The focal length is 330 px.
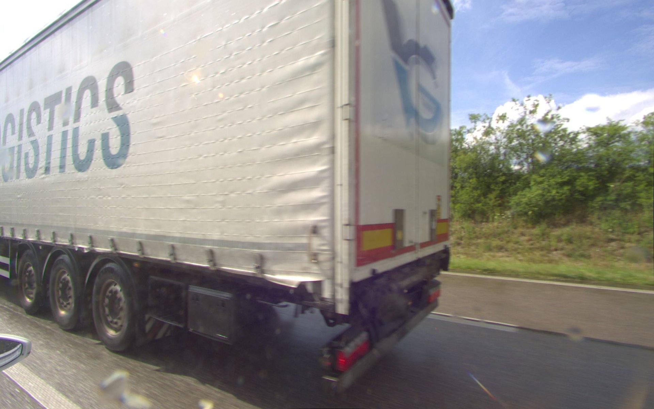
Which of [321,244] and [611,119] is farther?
[611,119]

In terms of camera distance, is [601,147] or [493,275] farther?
[601,147]

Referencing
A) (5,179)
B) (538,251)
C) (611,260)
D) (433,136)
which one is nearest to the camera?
(433,136)

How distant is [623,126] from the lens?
49.0ft

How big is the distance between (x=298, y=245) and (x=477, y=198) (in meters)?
15.7

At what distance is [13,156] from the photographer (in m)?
5.29

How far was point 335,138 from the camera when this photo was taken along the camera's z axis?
206 centimetres

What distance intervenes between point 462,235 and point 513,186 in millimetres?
13681

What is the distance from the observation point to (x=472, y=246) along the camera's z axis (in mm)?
13823

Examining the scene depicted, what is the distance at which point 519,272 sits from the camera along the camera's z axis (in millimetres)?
7936

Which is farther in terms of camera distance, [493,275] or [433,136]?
[493,275]

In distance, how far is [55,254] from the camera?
4533 millimetres

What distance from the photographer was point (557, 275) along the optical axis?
7520 mm

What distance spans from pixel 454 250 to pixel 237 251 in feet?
7.20

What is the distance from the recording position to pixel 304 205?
2.17 meters

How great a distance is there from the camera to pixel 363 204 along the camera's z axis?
6.35 feet

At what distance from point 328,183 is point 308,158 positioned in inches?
8.7

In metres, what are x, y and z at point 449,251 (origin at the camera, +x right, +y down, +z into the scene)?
(1.21, 0.39, 3.32)

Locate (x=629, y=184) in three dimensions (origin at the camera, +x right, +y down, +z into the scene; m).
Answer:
(11.62, -0.98, 12.85)

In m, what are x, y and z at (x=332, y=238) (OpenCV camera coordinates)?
(0.03, 0.16, 2.05)

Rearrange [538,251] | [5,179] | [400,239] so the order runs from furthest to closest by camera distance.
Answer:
[538,251] → [5,179] → [400,239]

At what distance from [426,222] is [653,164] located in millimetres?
15656

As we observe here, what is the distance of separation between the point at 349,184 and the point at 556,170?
606 inches
